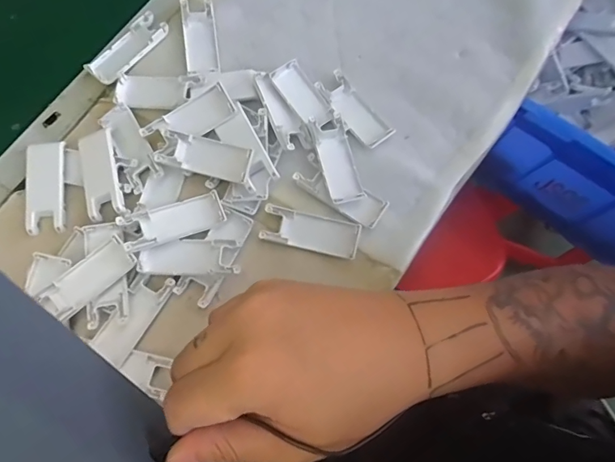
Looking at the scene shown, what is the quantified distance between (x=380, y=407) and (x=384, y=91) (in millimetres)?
410

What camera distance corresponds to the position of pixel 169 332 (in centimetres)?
44.6

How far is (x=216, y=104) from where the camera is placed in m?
0.47

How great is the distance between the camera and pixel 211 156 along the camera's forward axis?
18.47 inches

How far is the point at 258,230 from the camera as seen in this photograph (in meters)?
0.47

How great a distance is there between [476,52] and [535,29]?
92 mm

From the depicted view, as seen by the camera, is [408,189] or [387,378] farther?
[408,189]

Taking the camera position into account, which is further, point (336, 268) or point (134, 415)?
point (336, 268)

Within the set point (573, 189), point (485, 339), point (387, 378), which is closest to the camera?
point (387, 378)

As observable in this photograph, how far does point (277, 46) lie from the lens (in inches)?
21.07

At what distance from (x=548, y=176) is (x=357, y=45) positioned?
365 millimetres

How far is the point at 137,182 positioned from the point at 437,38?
0.40 m

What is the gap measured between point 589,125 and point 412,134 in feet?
1.59

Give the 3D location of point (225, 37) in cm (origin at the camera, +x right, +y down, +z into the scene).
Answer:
(-10.1, -23.7, 53.3)

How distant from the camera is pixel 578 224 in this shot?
72.0cm

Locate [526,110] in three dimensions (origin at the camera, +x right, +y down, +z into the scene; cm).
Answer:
(29.5, -16.2, 58.9)

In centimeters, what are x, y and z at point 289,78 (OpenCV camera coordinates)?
(-2.1, -17.8, 50.9)

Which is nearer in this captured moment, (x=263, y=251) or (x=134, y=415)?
(x=134, y=415)

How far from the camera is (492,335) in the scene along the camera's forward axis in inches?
8.89

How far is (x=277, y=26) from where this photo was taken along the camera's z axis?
54.3cm

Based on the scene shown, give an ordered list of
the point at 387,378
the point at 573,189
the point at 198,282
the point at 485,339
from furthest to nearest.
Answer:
the point at 573,189 → the point at 198,282 → the point at 485,339 → the point at 387,378

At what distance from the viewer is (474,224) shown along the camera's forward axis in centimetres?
72.4

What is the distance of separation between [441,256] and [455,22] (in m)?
0.33
